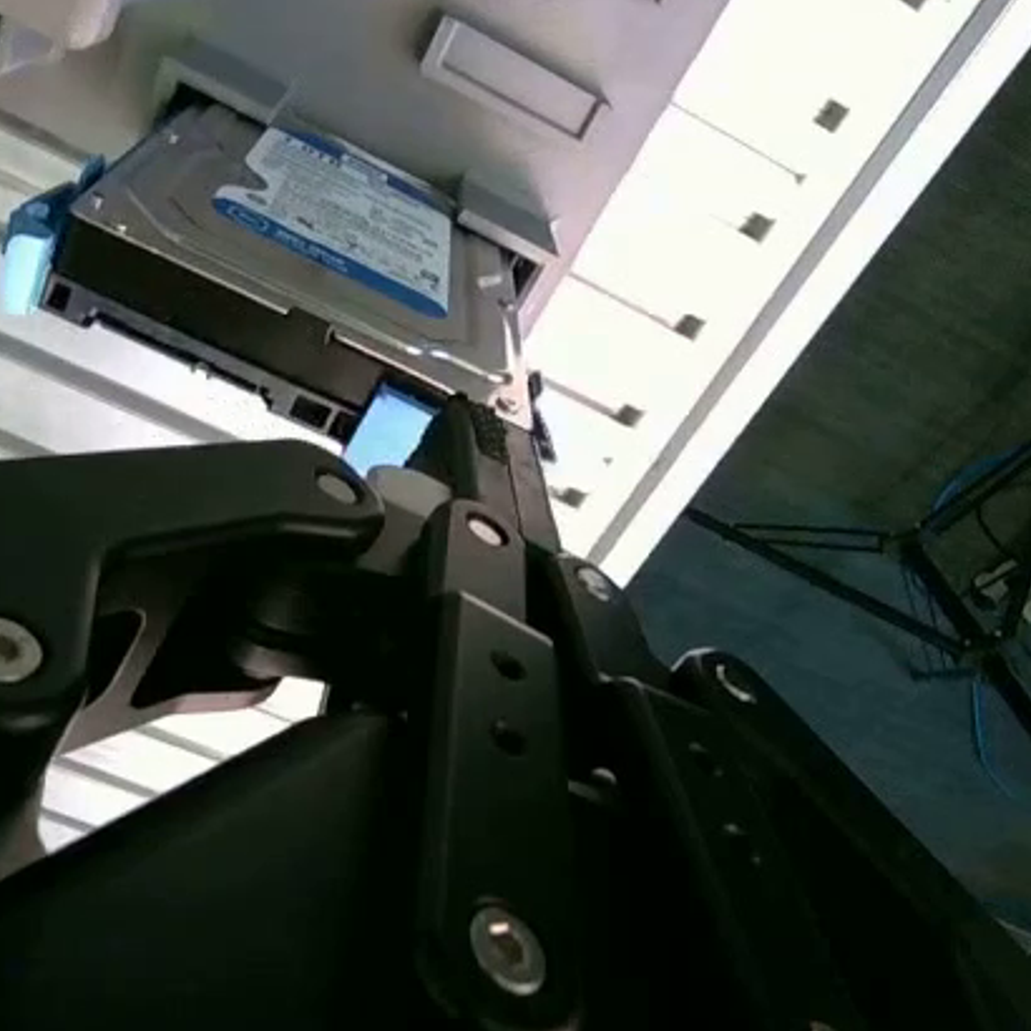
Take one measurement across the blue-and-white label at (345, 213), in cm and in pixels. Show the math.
True size: about 5.7 cm
Edges: (247, 164), (449, 265)
Apparent size = sqrt((449 - 247)^2 + (265 - 164)^2) = 226 px
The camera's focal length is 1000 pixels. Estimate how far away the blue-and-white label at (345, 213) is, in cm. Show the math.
Depth = focal length * true size / apparent size = 1000 * 5.7 / 226 = 25.2 cm
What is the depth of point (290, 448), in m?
0.121
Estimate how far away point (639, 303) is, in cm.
35.0
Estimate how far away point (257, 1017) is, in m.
0.062
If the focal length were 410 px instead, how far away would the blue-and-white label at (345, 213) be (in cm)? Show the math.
Depth = focal length * true size / apparent size = 410 * 5.7 / 226 = 10.3 cm
